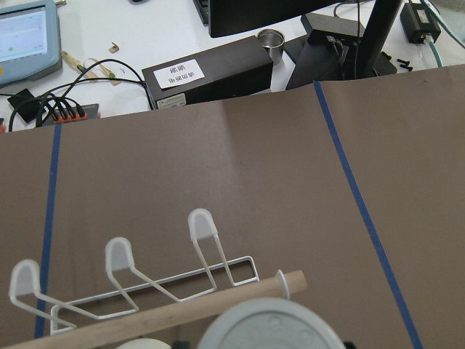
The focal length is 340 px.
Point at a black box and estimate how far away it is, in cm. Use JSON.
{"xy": [236, 68], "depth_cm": 60.3}
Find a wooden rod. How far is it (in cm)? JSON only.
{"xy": [129, 326], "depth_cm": 20.9}
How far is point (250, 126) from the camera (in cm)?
49.5
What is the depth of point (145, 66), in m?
0.699
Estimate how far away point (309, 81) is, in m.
0.624
